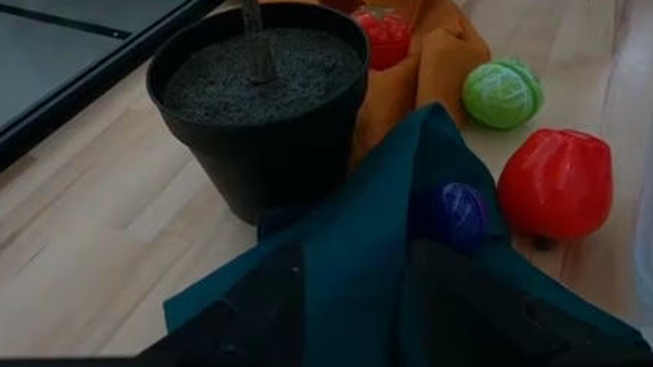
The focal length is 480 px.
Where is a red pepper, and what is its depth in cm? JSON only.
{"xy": [555, 184], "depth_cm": 24.5}
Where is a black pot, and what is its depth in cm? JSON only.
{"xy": [261, 95], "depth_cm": 25.7}
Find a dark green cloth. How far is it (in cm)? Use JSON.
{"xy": [373, 229], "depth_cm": 20.4}
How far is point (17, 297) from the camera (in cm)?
28.3
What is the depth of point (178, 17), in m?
0.495
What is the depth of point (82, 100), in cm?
41.7
